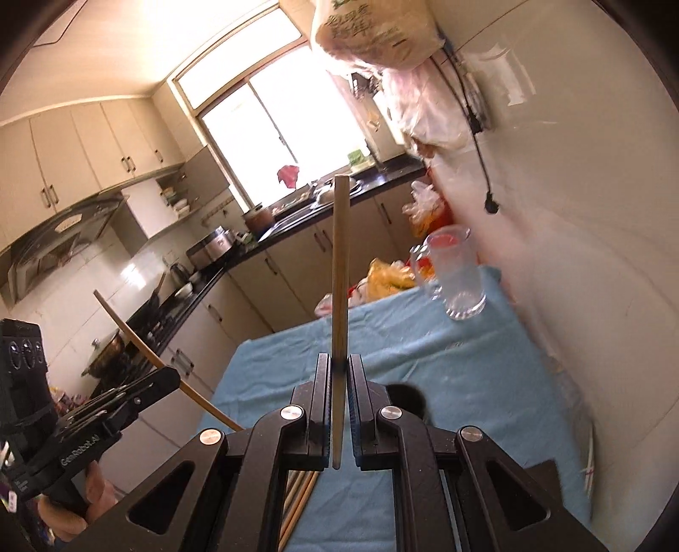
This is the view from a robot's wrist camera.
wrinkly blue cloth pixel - <458, 374>
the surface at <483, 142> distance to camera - 42 cm.
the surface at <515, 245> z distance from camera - 52 cm.
